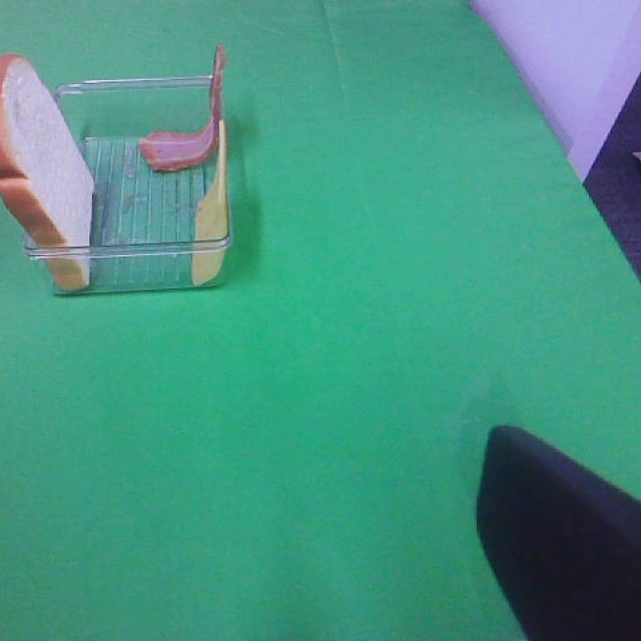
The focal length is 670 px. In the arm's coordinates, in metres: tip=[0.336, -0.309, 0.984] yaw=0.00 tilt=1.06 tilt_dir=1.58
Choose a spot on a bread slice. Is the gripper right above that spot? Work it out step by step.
Bread slice: at (24, 147)
Spot straight below the gripper: below the picture
Gap right in the picture ~ -0.117 m
Gap up in the picture ~ 0.266 m
Picture right, in the arm's axes = (cos(yaw), sin(yaw)) = (cos(0.00), sin(0.00)) = (1.000, 0.000)
Picture up, in the arm's axes = (-sin(yaw), cos(yaw)) = (0.000, 1.000)
Move = gap right * picture right + gap up * picture up = -0.117 * (1.000, 0.000) + 0.266 * (0.000, 1.000) = (-0.117, 0.266) m
New position = tip + move = (0.336, -0.309) + (-0.117, 0.266) = (0.219, -0.043) m
Distance to move = sqrt((-0.117)**2 + 0.266**2) = 0.291 m
Lined up (within 0.02 m)? 0.291 >= 0.02, so no
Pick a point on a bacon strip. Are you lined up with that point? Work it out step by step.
Bacon strip: at (167, 150)
Spot straight below the gripper: below the picture
Gap right in the picture ~ -0.047 m
Gap up in the picture ~ 0.384 m
Picture right, in the arm's axes = (cos(yaw), sin(yaw)) = (cos(0.00), sin(0.00)) = (1.000, 0.000)
Picture up, in the arm's axes = (-sin(yaw), cos(yaw)) = (0.000, 1.000)
Move = gap right * picture right + gap up * picture up = -0.047 * (1.000, 0.000) + 0.384 * (0.000, 1.000) = (-0.047, 0.384) m
New position = tip + move = (0.336, -0.309) + (-0.047, 0.384) = (0.289, 0.075) m
Distance to move = sqrt((-0.047)**2 + 0.384**2) = 0.387 m
Lined up (within 0.02 m)? 0.387 >= 0.02, so no
